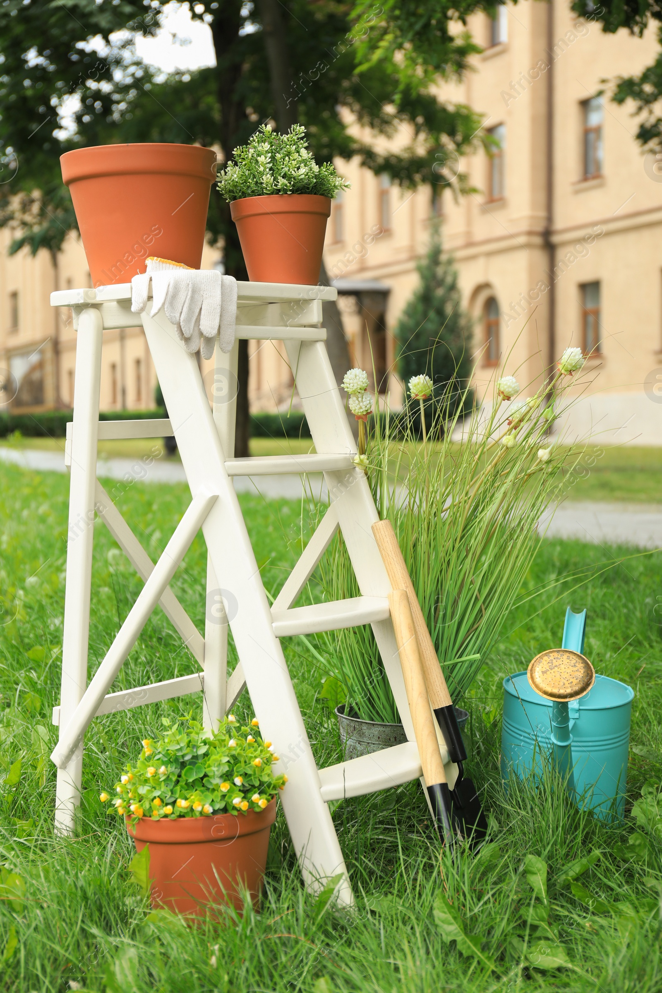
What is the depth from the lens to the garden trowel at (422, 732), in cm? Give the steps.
Opposite edges: (394, 589), (449, 844)
True span parallel to the image plane ≈ 34.6 cm
Span in the image = √((449 − 394)² + (844 − 589)²) = 261 px
Focal length ≈ 2180 px
Distance from the camera = focal length × true span / span in the image = 2180 × 34.6 / 261 = 289.0 cm
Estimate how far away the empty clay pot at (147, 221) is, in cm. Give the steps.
Opposite edges: (62, 176), (216, 176)
True span parallel to the image plane ≈ 21.0 cm
Span in the image = 216 − 62 = 154 px
Distance from the camera = focal length × true span / span in the image = 2180 × 21.0 / 154 = 297.3 cm
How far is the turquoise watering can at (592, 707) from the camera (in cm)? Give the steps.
Opposite edges: (585, 610), (570, 795)
True span parallel to the image plane ≈ 25.7 cm
Span in the image = √((585 − 570)² + (795 − 610)²) = 186 px
Distance from the camera = focal length × true span / span in the image = 2180 × 25.7 / 186 = 301.2 cm
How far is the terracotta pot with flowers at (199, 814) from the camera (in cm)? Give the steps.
Opposite edges: (195, 720), (195, 916)
True span parallel to the image plane ≈ 25.4 cm
Span in the image = 916 − 720 = 196 px
Distance from the camera = focal length × true span / span in the image = 2180 × 25.4 / 196 = 282.5 cm
